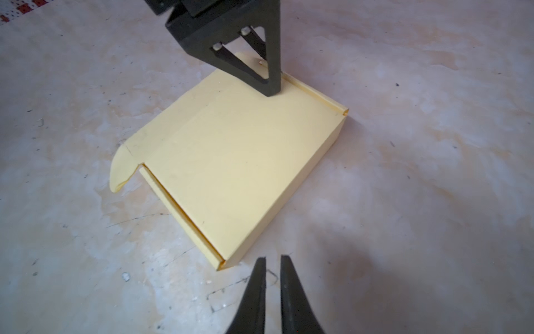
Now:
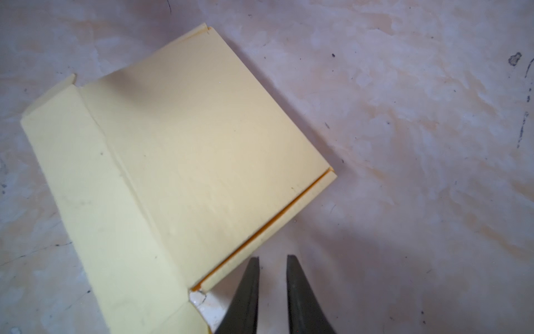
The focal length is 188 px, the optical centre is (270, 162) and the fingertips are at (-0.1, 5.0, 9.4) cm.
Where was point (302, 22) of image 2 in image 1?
[367, 56]
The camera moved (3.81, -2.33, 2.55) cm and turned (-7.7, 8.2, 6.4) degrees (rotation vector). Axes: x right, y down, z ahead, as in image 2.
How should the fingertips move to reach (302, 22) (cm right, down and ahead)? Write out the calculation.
In image 1: (367, 56)
Lens distortion: small
Without the rotation = (367, 56) rotated by (7.7, -8.2, -6.4) degrees = (328, 18)
Parallax in x = 328 - 302 = 26 px
Pixels from centre = 328 - 270 = 58 px
Depth = (focal length * move right - pixels from centre * move ahead) / parallax = (188 * 3.81 - 58 * 2.55) / 26 = (716.28 - 147.9) / 26 = 568.38 / 26 = 21.9 cm
Right of the camera: about 3.7 cm
Down from the camera: about -15.3 cm
From the fingertips = (right, down, depth) - fingertips = (3.7, -15.3, 21.9) - (-0.1, 5.0, 9.4) = (3.8, -20.3, 12.5) cm
Would the fingertips close on that exact spot? no
